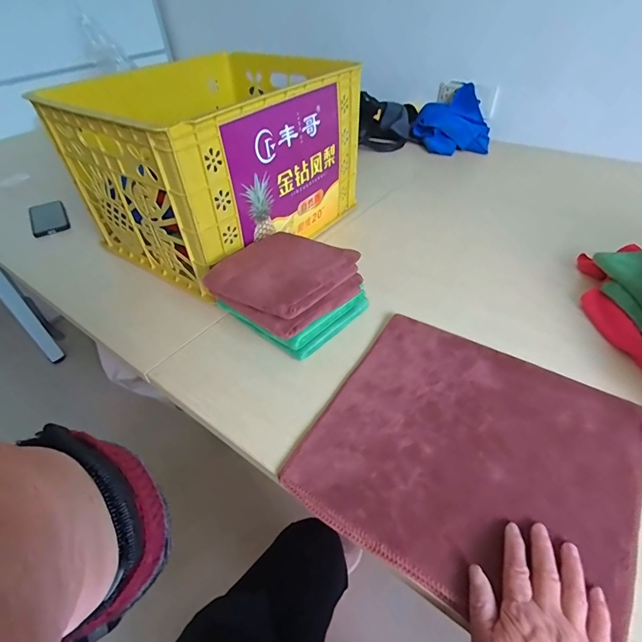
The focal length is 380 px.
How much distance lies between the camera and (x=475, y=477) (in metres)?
0.401

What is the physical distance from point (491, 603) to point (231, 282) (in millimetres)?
451

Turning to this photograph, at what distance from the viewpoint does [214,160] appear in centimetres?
53.4

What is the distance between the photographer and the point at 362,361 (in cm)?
53.4

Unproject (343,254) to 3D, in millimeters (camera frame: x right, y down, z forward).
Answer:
(34, -99, 562)

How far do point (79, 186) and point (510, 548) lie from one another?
3.041 ft

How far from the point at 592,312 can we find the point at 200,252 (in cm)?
62.3

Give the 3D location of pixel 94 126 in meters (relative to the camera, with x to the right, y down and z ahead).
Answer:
(-0.341, -0.294, 0.571)

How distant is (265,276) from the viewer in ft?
1.728

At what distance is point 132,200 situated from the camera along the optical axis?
2.066 ft

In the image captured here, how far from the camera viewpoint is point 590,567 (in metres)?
0.339

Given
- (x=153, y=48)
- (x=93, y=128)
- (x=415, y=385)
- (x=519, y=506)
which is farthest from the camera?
(x=153, y=48)

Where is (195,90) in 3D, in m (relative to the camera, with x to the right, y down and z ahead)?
(-0.306, -0.562, 0.921)

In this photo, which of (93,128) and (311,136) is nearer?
(93,128)

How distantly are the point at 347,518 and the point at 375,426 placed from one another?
11.0 centimetres

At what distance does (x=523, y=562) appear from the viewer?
0.330 m

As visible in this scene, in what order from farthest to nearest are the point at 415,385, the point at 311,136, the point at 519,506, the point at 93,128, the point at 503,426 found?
1. the point at 311,136
2. the point at 93,128
3. the point at 415,385
4. the point at 503,426
5. the point at 519,506

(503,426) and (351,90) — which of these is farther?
(351,90)

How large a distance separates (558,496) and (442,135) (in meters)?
1.154

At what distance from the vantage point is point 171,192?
0.535 m

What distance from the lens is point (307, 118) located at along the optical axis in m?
0.661

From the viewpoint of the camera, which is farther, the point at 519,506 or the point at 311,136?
the point at 311,136

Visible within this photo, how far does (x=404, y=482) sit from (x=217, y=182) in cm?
46.7
